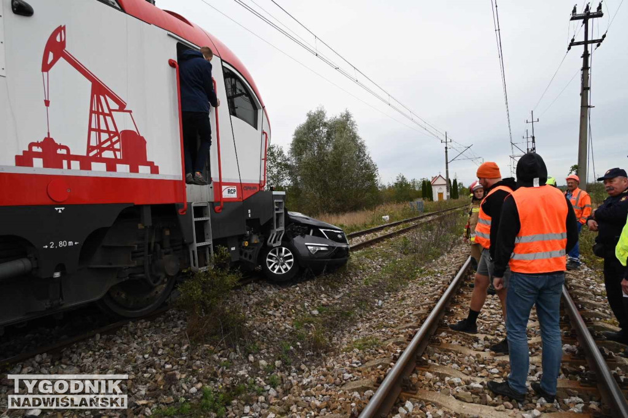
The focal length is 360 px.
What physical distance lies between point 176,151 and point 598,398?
4.85 metres

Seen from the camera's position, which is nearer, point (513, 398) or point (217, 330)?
point (513, 398)

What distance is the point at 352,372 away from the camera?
3.80 m

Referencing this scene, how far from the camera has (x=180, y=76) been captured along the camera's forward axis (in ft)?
14.6

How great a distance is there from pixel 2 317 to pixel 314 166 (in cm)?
2819

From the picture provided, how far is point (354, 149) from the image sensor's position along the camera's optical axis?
103ft

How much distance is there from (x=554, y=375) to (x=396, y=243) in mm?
8749

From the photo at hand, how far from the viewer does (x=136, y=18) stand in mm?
3920

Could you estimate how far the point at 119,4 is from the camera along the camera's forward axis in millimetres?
3742

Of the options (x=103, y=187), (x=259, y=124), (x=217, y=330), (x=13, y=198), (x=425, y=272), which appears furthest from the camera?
(x=425, y=272)

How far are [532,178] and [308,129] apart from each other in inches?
1360

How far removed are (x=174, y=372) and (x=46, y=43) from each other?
3.16 meters

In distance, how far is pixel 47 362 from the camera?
3494 millimetres

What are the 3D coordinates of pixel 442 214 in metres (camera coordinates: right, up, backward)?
(8.16, -0.33, -23.16)

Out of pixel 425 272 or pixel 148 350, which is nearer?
pixel 148 350

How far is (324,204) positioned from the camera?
97.7 feet

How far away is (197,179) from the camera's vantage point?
464 centimetres

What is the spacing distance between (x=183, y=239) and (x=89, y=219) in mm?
1438

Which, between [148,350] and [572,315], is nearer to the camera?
[148,350]

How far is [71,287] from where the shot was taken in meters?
3.50

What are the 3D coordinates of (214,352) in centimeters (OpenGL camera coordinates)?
(-109, -157, -400)

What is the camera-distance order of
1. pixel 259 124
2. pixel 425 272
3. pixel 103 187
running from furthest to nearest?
pixel 425 272
pixel 259 124
pixel 103 187

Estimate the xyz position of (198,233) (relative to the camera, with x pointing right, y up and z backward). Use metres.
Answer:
(-1.56, -0.33, -4.93)
